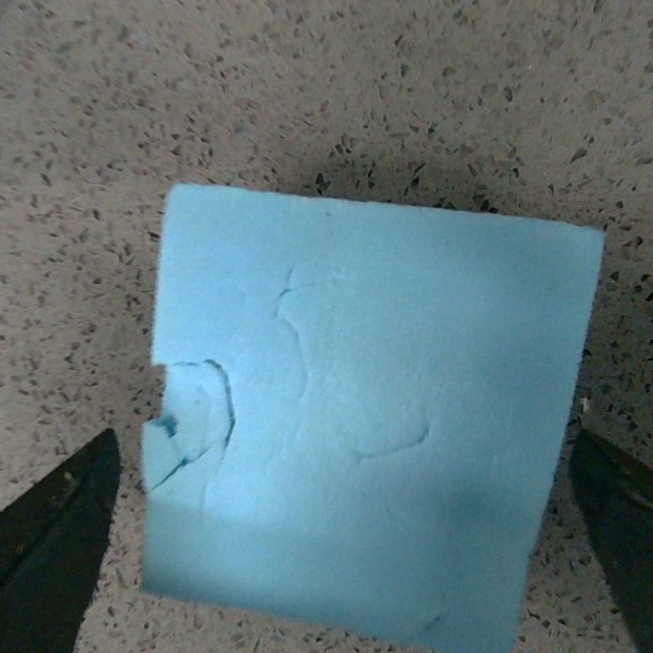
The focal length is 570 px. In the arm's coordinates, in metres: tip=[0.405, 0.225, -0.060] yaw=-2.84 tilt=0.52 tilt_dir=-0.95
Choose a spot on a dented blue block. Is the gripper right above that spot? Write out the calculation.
Dented blue block: pixel (369, 360)
Where the gripper would land: (332, 445)
Offset right in the picture ≈ 0.006 m
Offset up in the picture ≈ 0.017 m
Picture right, in the arm's axes = (cos(yaw), sin(yaw)) = (cos(-2.84), sin(-2.84)) = (-0.955, -0.297)
Picture up, in the arm's axes = (-sin(yaw), cos(yaw)) = (0.297, -0.955)
Move = offset right × picture right + offset up × picture up = 0.006 × (-0.955, -0.297) + 0.017 × (0.297, -0.955) = (-0.001, -0.018) m
New position = tip + move = (0.405, 0.225) + (-0.001, -0.018) = (0.404, 0.207) m
Length of the move = √((-0.001)² + (-0.018)²) = 0.018 m
Lined up (within 0.02 m)? 0.018 < 0.02, so yes
